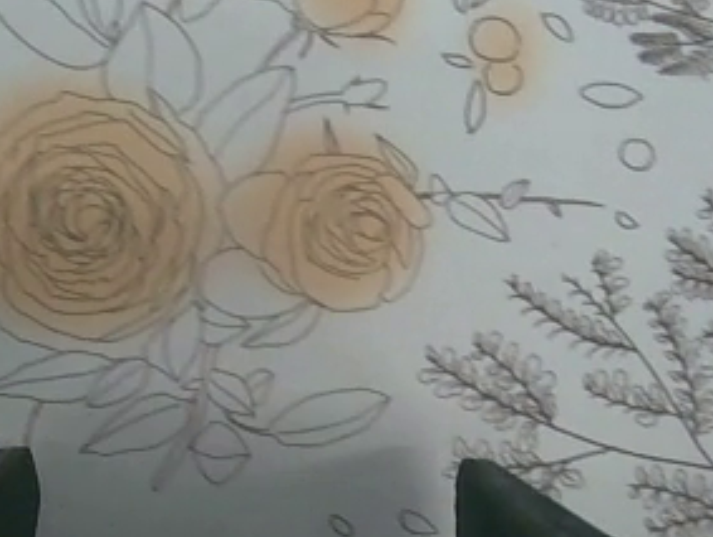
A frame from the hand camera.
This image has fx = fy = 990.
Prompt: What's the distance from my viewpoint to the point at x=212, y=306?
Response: Roughly 15.7 cm.

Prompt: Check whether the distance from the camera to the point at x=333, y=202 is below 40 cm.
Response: yes

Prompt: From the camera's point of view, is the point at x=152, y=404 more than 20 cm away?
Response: no

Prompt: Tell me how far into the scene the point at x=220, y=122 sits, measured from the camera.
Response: Roughly 16.0 cm.

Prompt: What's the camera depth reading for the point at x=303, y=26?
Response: The camera is 16.5 cm from the point at x=303, y=26.

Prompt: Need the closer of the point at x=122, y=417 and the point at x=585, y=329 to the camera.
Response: Pretty sure it's the point at x=122, y=417.

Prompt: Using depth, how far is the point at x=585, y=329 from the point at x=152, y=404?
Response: Close to 7.6 cm.

